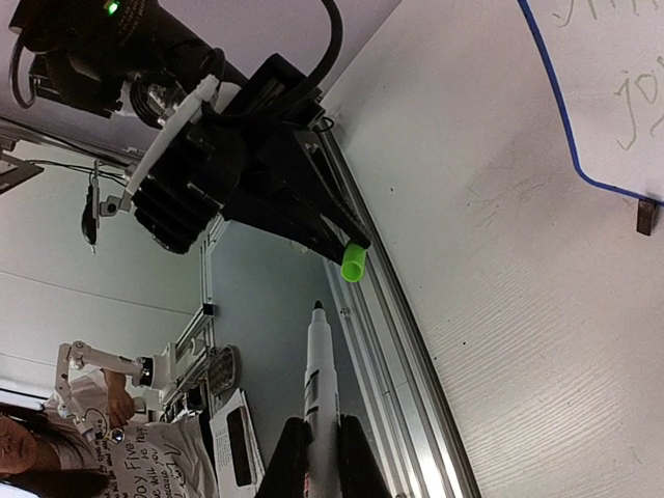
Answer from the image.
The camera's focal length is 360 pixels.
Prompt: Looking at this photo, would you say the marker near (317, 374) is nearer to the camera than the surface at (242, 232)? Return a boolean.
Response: True

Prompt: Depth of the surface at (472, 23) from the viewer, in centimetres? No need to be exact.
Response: 40 cm

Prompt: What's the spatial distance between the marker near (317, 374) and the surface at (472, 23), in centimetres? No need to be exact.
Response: 50 cm

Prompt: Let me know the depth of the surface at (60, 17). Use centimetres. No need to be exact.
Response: 10 cm

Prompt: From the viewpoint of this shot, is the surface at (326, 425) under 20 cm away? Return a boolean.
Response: True

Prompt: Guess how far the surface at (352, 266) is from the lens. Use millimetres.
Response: 182 mm

